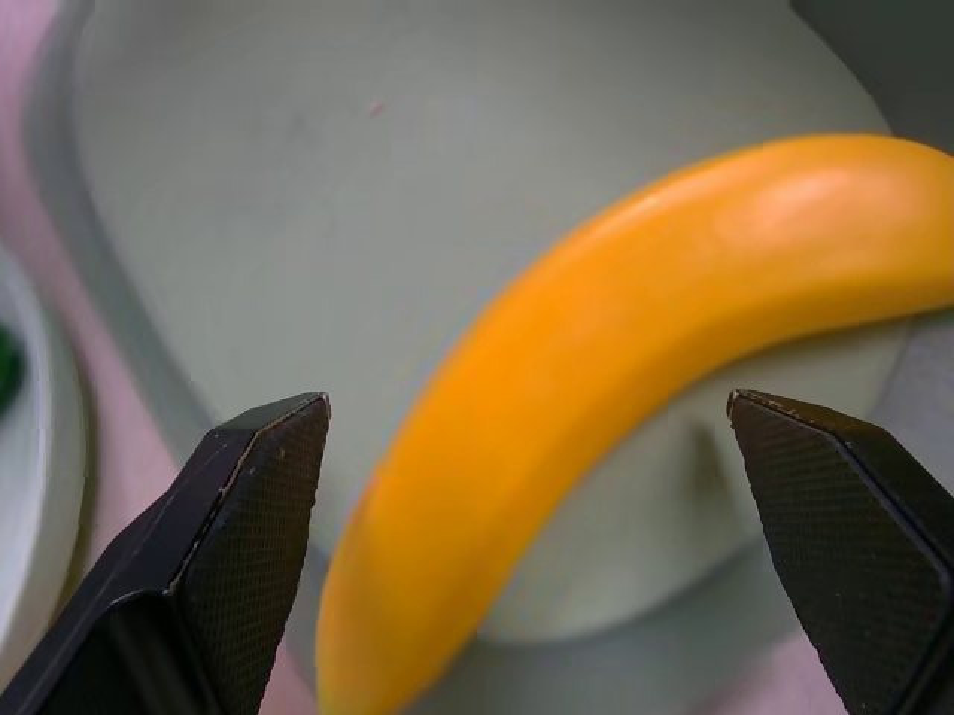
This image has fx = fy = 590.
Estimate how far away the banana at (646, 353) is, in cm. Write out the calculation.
True size ≈ 12.9 cm
Opposite edges: (326, 587), (930, 148)
Apparent size = √((930 - 326)² + (587 - 148)²) = 747 px
Depth = focal length × true size / apparent size = 590 × 12.9 / 747 = 10.2 cm
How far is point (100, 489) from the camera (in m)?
0.16
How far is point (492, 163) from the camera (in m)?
0.14
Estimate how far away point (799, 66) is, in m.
0.12
